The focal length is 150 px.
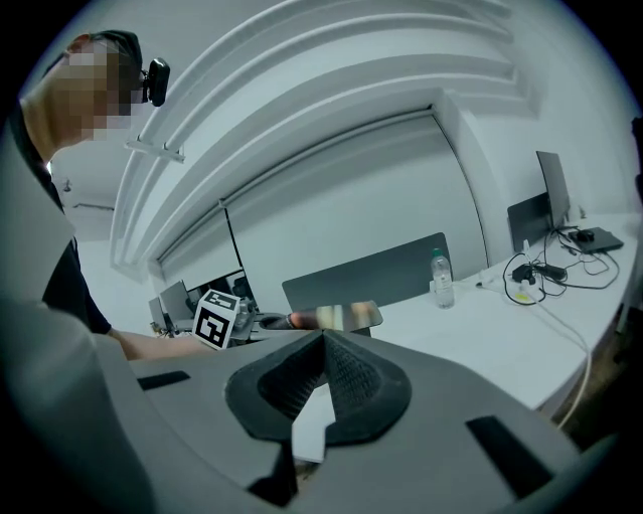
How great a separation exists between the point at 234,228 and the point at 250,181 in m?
0.406

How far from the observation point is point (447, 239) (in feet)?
2.519

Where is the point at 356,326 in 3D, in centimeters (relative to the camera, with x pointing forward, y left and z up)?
(21.2, -5.2, -10.4)

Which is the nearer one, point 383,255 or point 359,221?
point 383,255

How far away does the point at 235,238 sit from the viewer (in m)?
1.172

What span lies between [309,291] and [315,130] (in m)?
0.948

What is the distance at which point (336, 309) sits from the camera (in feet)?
0.823

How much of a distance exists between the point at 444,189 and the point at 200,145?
1684 millimetres

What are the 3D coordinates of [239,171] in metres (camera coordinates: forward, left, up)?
(0.914, 0.577, 0.601)

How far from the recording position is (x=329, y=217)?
947 millimetres

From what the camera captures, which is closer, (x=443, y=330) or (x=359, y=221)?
(x=443, y=330)

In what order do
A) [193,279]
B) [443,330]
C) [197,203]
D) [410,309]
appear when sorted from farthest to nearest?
1. [193,279]
2. [197,203]
3. [410,309]
4. [443,330]

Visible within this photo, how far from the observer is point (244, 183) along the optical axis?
1.066 meters

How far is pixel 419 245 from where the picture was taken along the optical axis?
0.586 meters

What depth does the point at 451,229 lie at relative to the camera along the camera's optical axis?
75.3cm

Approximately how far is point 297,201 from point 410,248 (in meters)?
0.755

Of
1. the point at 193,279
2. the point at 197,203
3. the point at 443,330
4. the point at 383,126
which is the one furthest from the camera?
the point at 193,279

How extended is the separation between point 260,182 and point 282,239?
0.485m

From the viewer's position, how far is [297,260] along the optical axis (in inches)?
41.02

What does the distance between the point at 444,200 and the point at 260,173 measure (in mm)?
1284

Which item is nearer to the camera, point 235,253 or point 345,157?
point 345,157

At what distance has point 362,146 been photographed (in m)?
0.830

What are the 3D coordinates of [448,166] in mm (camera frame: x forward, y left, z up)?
(701, -800, 570)
